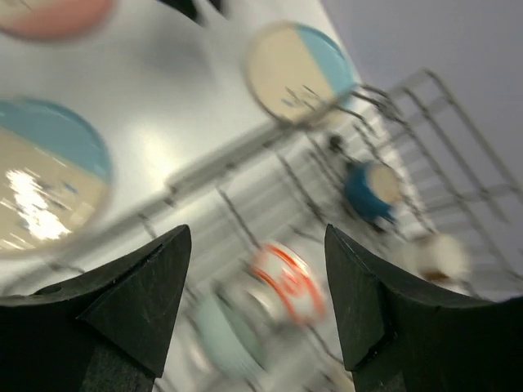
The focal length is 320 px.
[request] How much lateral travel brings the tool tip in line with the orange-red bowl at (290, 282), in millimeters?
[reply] 30 right
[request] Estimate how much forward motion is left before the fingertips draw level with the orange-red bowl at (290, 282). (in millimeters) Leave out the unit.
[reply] 72
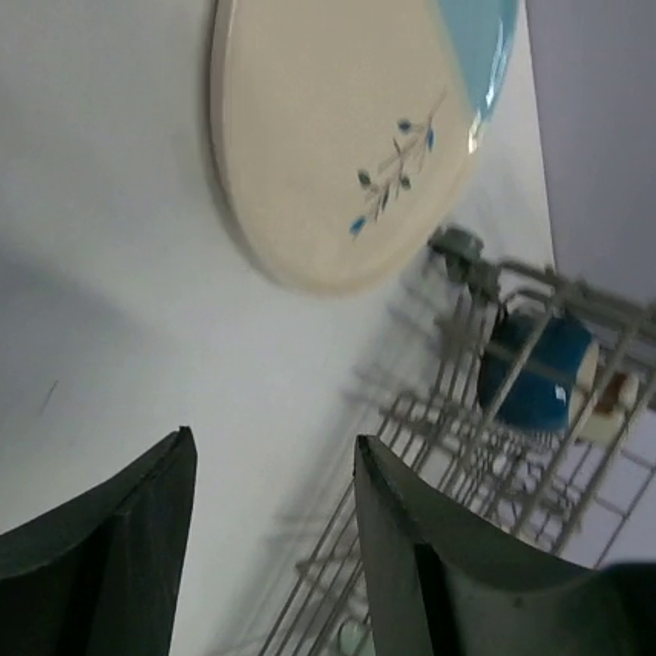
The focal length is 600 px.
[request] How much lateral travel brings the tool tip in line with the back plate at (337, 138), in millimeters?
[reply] 22 right
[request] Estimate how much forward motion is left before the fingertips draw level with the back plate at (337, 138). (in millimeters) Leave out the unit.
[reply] 166
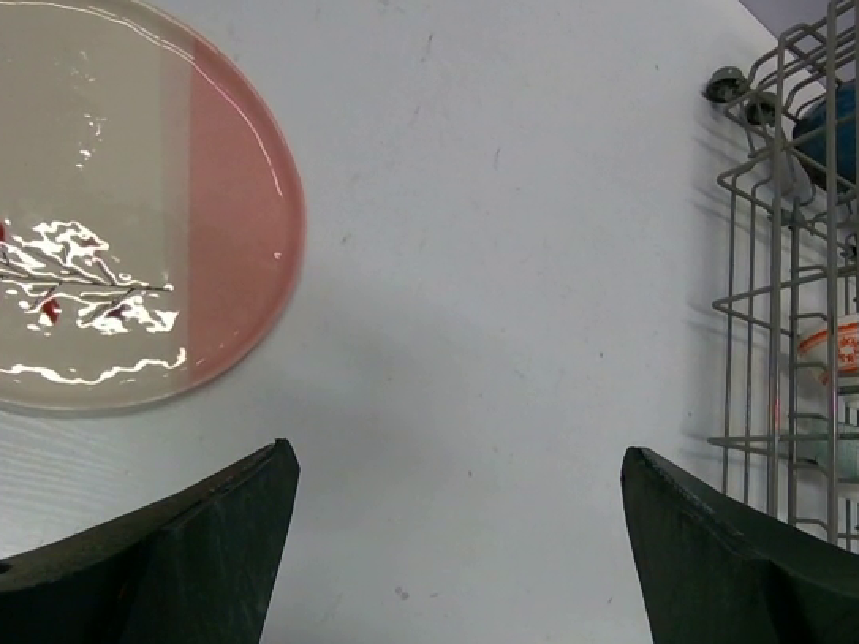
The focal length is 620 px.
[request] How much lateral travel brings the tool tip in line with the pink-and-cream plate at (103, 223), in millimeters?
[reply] 180 left
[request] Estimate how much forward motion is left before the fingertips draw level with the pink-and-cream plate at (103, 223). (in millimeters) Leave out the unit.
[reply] 165
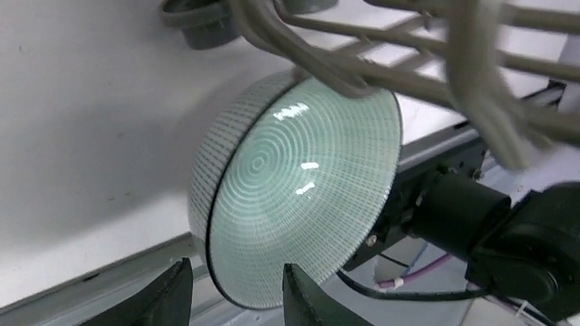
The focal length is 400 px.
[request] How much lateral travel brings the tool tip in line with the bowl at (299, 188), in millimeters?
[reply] 29 right
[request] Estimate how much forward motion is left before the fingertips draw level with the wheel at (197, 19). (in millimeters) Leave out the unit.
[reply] 57
